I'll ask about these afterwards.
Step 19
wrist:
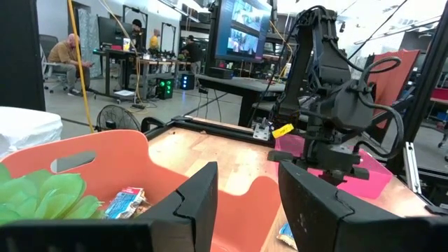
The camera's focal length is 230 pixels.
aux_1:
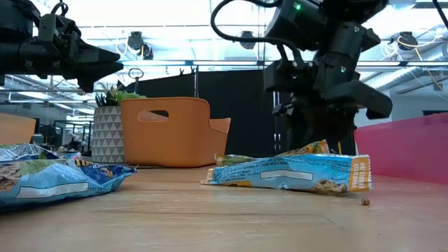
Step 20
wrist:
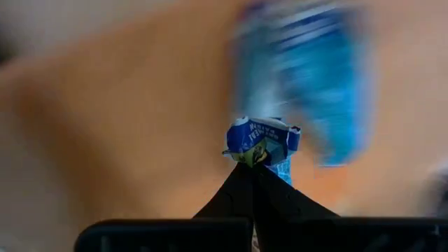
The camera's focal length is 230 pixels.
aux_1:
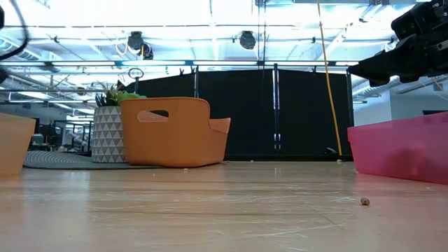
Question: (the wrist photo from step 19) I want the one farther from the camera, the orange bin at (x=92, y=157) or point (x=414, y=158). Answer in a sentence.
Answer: Point (x=414, y=158) is the farther one.

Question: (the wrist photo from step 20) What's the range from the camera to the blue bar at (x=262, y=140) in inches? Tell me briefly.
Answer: 4.0 inches.

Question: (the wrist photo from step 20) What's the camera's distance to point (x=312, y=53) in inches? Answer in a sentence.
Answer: It's about 5.8 inches away.

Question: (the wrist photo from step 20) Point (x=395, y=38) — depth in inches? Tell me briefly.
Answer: Somewhere near 6.8 inches.

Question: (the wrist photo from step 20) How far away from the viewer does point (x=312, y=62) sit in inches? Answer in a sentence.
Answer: Its depth is about 5.9 inches.

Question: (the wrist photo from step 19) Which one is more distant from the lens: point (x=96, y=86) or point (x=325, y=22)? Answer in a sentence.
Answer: That's point (x=96, y=86).

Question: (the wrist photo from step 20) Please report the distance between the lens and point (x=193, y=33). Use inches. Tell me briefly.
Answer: Somewhere near 5.1 inches.

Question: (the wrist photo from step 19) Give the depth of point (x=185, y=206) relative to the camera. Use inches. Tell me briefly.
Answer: 2.5 inches.

